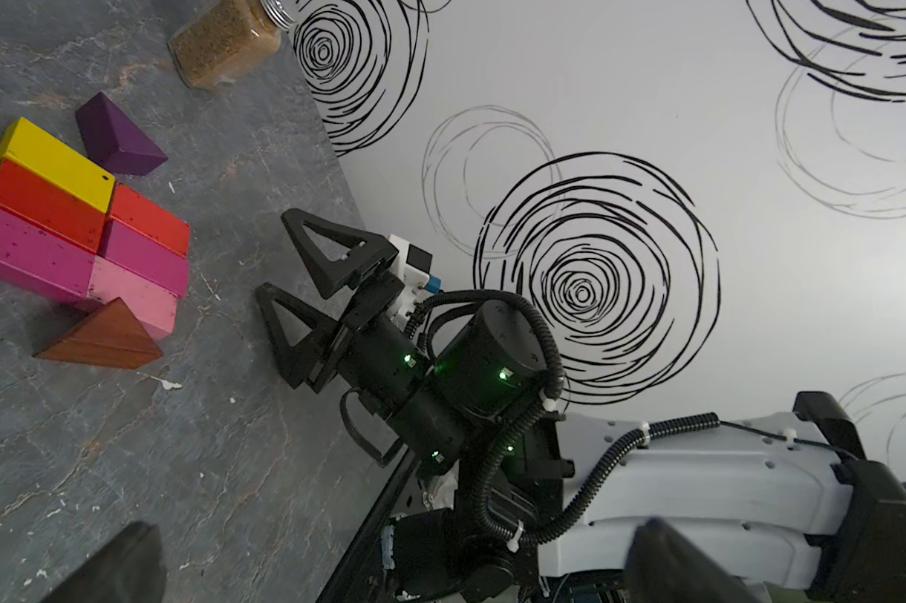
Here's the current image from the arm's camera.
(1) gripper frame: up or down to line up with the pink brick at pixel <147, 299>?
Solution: down
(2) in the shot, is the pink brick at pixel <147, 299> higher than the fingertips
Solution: yes
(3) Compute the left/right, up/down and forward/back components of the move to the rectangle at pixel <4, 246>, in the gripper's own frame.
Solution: left: 19.8 cm / down: 2.1 cm / forward: 16.8 cm
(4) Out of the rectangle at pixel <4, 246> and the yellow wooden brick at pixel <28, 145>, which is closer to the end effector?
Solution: the rectangle
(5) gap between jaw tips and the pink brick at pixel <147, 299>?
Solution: 27.9 cm
